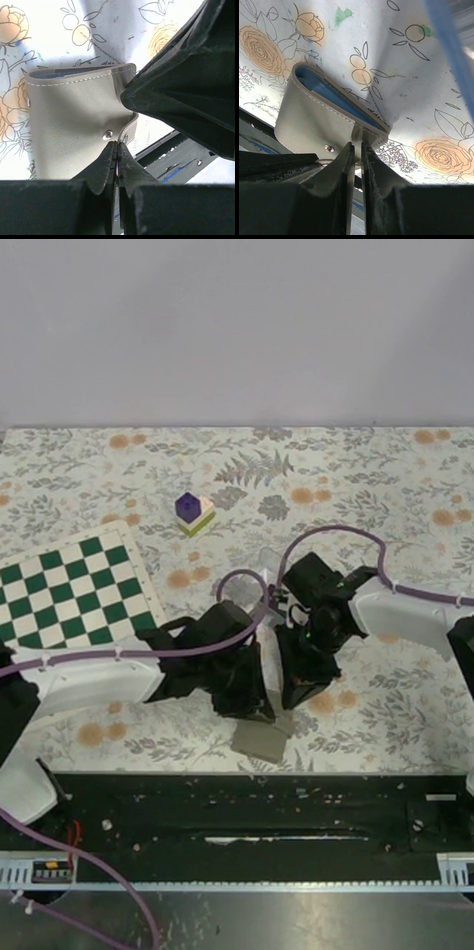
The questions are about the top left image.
From the lens, point [130, 187] is about 7.2 cm away.
The image puts the flat grey-brown folding card holder at [72, 122] at a depth of 13.3 cm.
The camera depth at point [48, 63] is 12.5 cm.
Between point [92, 33] and point [23, 26], the one that lies farther from the camera is point [92, 33].
The distance from the camera to point [3, 84] is 11.6 cm.
